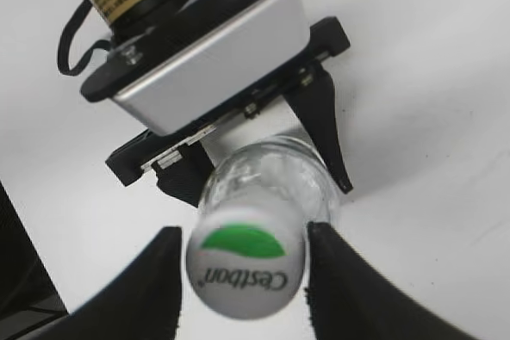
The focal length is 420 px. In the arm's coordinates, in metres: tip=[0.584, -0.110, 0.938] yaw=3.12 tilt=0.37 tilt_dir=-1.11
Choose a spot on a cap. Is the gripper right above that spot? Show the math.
Cap: at (245, 268)
Where the gripper would land: (245, 259)
Gap right in the picture ≈ 0.003 m
Gap up in the picture ≈ 0.002 m
Picture right, in the arm's axes = (cos(yaw), sin(yaw)) = (cos(3.12), sin(3.12)) = (-1.000, 0.022)
Picture up, in the arm's axes = (-sin(yaw), cos(yaw)) = (-0.022, -1.000)
Move = gap right * picture right + gap up * picture up = 0.003 * (-1.000, 0.022) + 0.002 * (-0.022, -1.000) = (-0.003, -0.002) m
New position = tip + move = (0.584, -0.110) + (-0.003, -0.002) = (0.581, -0.112) m
Length of the move = sqrt((-0.003)^2 + (-0.002)^2) = 0.004 m
Lined up (within 0.02 m)? 0.004 < 0.02, so yes
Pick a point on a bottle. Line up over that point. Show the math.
Bottle: at (269, 178)
Where the gripper would land: (245, 259)
Gap right in the picture ≈ 0.004 m
Gap up in the picture ≈ 0.019 m
Picture right, in the arm's axes = (cos(yaw), sin(yaw)) = (cos(3.12), sin(3.12)) = (-1.000, 0.022)
Picture up, in the arm's axes = (-sin(yaw), cos(yaw)) = (-0.022, -1.000)
Move = gap right * picture right + gap up * picture up = 0.004 * (-1.000, 0.022) + 0.019 * (-0.022, -1.000) = (-0.004, -0.019) m
New position = tip + move = (0.584, -0.110) + (-0.004, -0.019) = (0.580, -0.129) m
Length of the move = sqrt((-0.004)^2 + (-0.019)^2) = 0.019 m
Lined up already (within 0.02 m)? 0.019 < 0.02, so yes
